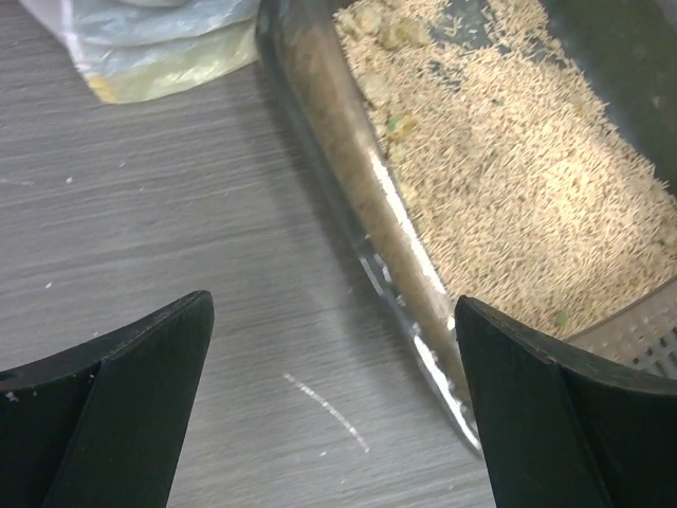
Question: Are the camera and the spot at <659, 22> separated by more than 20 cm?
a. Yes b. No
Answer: a

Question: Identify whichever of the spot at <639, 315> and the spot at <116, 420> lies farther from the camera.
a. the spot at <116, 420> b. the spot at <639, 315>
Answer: b

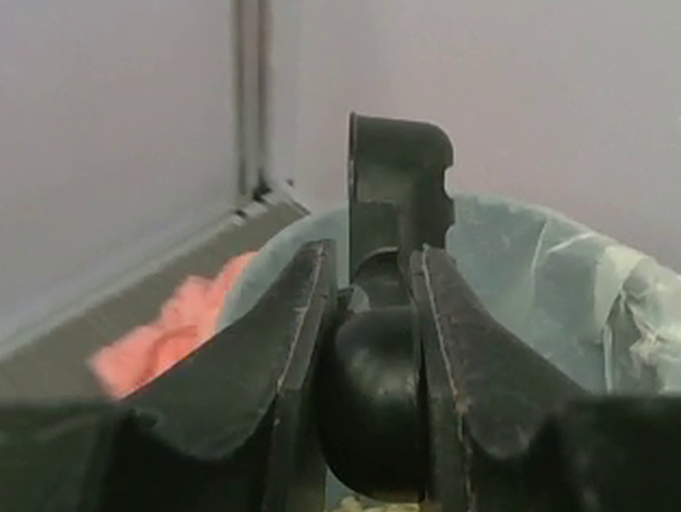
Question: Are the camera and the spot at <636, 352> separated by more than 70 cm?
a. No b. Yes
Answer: a

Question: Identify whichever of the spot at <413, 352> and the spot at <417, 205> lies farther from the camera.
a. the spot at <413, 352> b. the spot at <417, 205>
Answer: b

